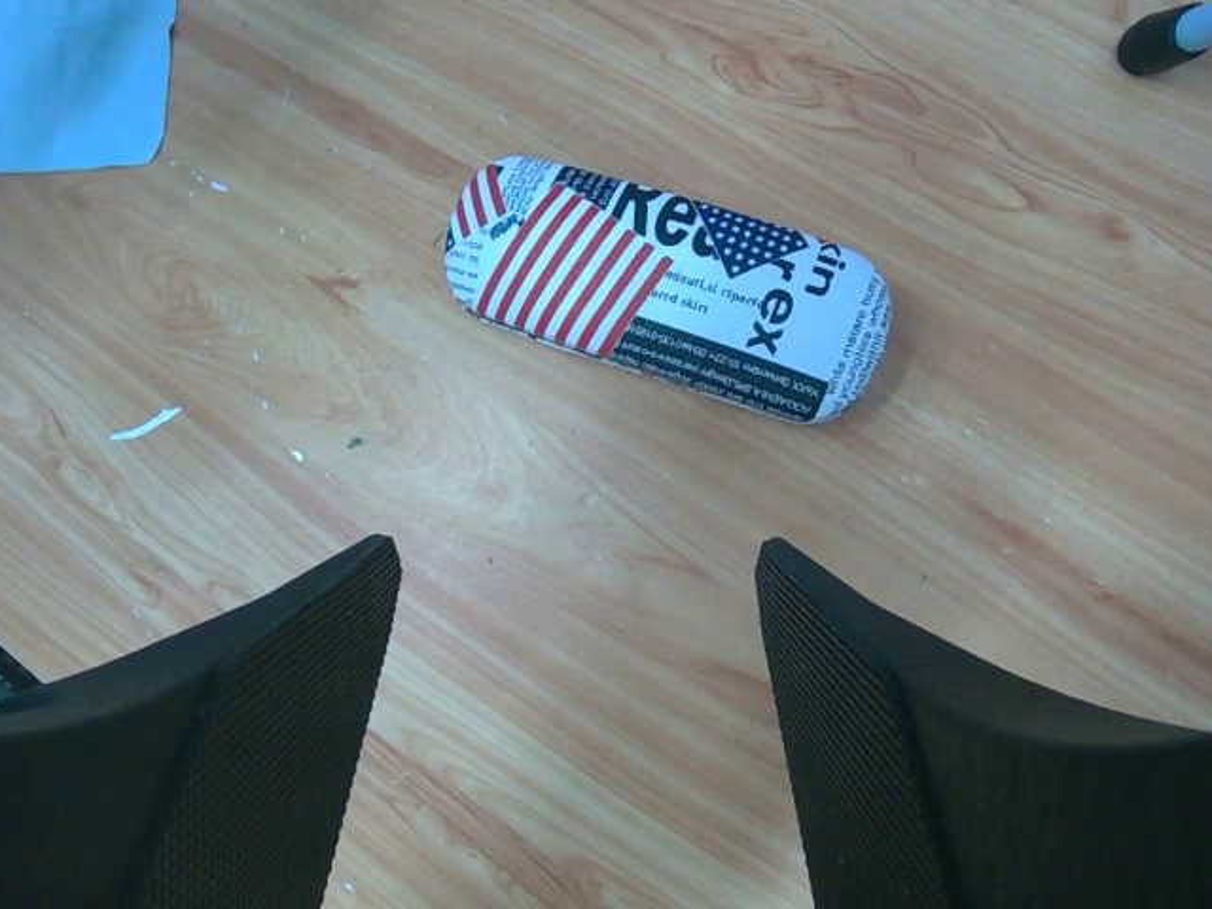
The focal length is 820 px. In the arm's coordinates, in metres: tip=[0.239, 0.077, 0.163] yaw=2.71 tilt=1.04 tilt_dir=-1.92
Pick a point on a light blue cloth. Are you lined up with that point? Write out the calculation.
Light blue cloth: at (36, 99)
Where the gripper would land if it went straight down: (652, 572)
Gap right in the picture ≈ -0.284 m
Gap up in the picture ≈ 0.217 m
Picture right, in the arm's axes = (cos(yaw), sin(yaw)) = (cos(2.71), sin(2.71)) = (-0.908, 0.418)
Picture up, in the arm's axes = (-sin(yaw), cos(yaw)) = (-0.418, -0.908)
Move = gap right × picture right + gap up × picture up = -0.284 × (-0.908, 0.418) + 0.217 × (-0.418, -0.908) = (0.167, -0.316) m
Goal = tip + move = (0.239, 0.077) + (0.167, -0.316) = (0.406, -0.239) m
Length of the move = √(0.167² + (-0.316)²) = 0.357 m
Lined up (within 0.02 m)? 0.357 ≥ 0.02, so no
